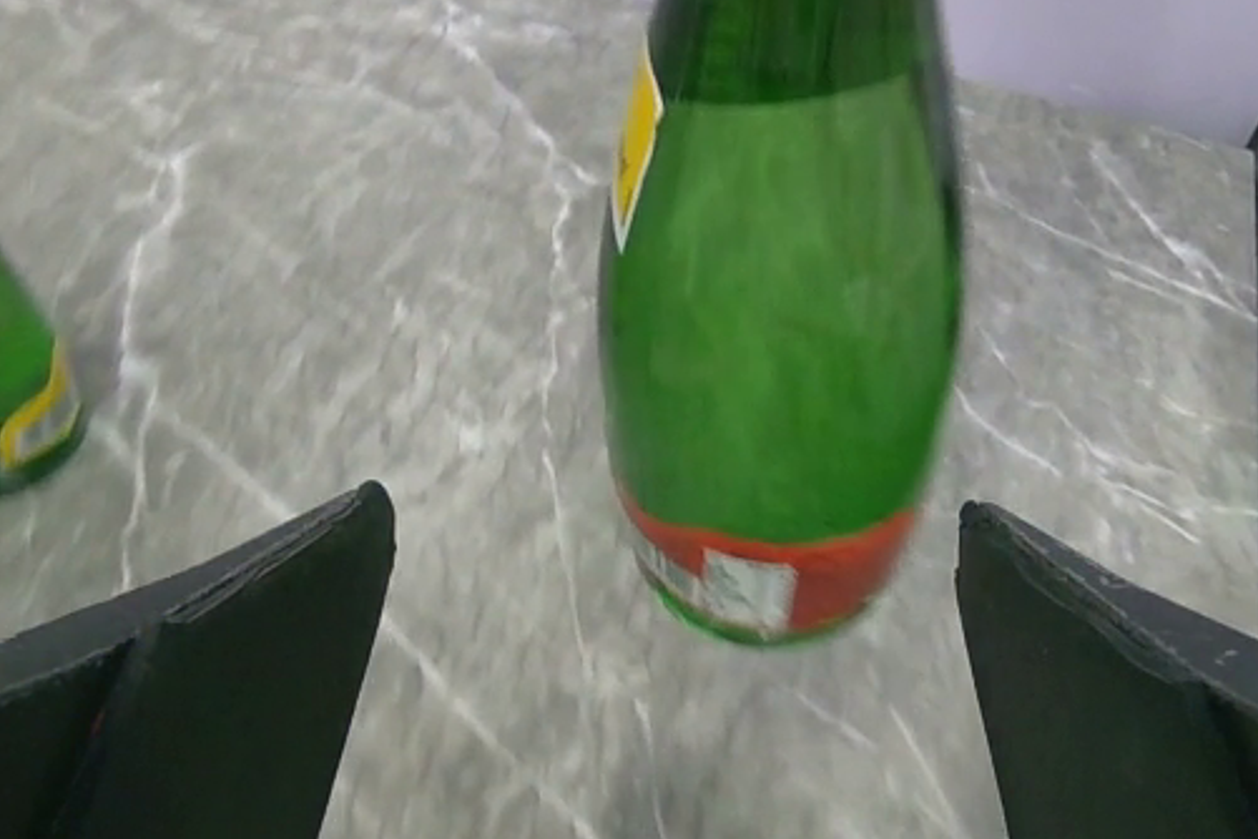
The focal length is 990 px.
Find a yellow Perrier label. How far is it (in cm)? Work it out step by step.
Location: (46, 420)
Edges: (10, 472), (71, 377)
Apparent span = √((71 - 10)² + (472 - 377)²) = 113 px
Real span ≈ 3.7 cm
Distance = focal length × real span / apparent span = 990 × 3.7 / 113 = 32.4 cm
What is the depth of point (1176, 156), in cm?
53.4
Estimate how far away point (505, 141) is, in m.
0.500
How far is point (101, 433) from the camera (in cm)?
36.4
